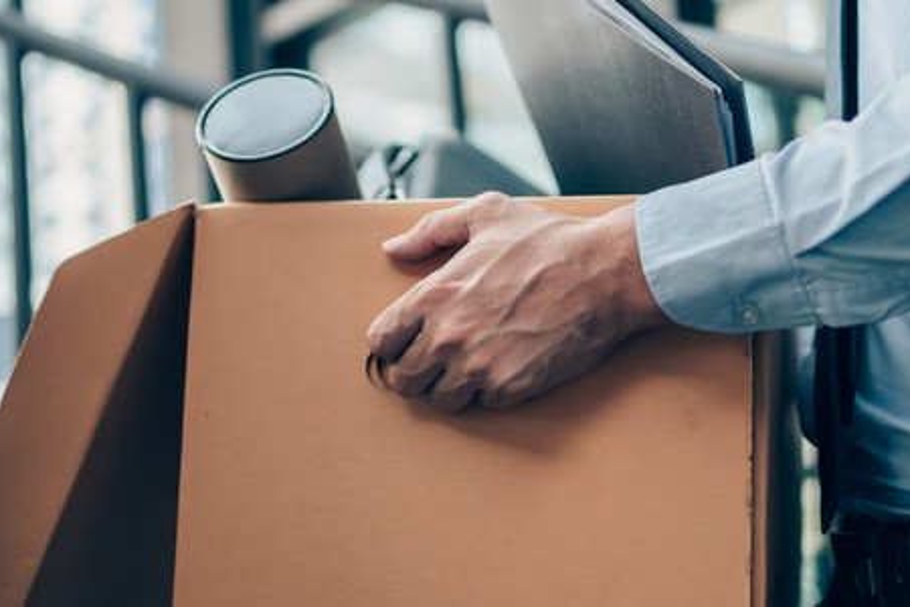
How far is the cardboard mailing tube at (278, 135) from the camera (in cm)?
85.9
